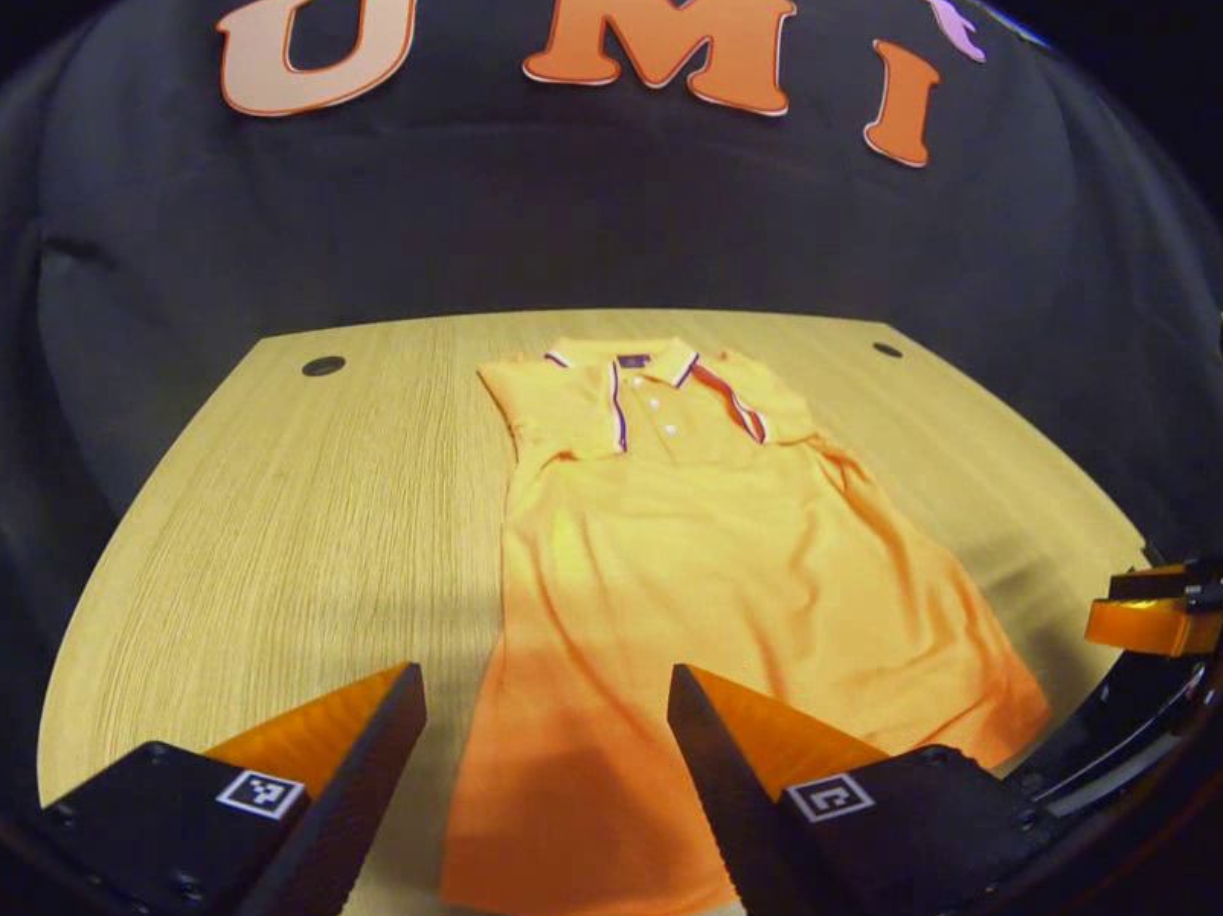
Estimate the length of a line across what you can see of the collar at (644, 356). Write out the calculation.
Real span ≈ 15.9 cm
Edges: (560, 339), (693, 366)
Span in pixels = √((693 − 560)² + (366 − 339)²) = 136 px
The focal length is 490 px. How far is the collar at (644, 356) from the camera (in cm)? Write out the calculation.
Depth = focal length × real span ÷ span in pixels = 490 × 15.9 ÷ 136 = 57.3 cm
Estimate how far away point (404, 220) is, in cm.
56.0
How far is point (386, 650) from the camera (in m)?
0.26
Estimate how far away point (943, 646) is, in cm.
22.9
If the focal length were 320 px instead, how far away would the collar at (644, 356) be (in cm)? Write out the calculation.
Depth = focal length × real span ÷ span in pixels = 320 × 15.9 ÷ 136 = 37.4 cm
